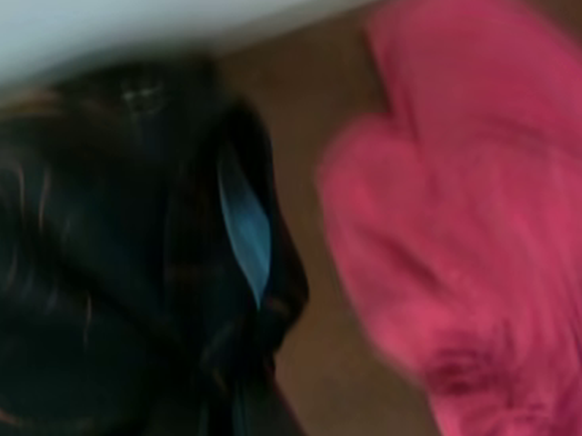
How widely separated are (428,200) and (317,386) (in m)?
0.174

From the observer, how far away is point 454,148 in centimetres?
43.9

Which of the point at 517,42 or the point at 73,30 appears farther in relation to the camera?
the point at 517,42

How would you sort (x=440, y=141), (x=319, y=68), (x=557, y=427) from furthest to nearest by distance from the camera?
(x=319, y=68), (x=440, y=141), (x=557, y=427)

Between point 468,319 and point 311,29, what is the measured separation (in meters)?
0.303

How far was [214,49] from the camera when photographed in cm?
51.3

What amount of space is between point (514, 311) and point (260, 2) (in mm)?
342

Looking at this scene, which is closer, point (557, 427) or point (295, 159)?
point (557, 427)

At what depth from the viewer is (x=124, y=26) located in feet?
1.452

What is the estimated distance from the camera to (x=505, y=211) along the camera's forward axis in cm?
42.4

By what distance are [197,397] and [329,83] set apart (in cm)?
45.1

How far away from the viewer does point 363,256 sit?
43.1cm

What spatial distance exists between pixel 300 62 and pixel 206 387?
46.0cm

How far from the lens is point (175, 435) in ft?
0.208

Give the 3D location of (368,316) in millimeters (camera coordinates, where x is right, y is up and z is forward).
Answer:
(60, -77, 425)

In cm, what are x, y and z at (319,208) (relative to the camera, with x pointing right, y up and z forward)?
(2.4, 0.9, 46.2)

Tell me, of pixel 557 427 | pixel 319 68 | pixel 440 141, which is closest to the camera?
pixel 557 427

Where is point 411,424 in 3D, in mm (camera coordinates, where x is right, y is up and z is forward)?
(89, -156, 414)

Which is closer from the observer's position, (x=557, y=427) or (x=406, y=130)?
(x=557, y=427)

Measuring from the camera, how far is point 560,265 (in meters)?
0.414

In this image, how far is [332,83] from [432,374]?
0.879 ft

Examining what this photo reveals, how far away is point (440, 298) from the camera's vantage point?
1.358 ft

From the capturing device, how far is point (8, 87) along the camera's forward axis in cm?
46.4
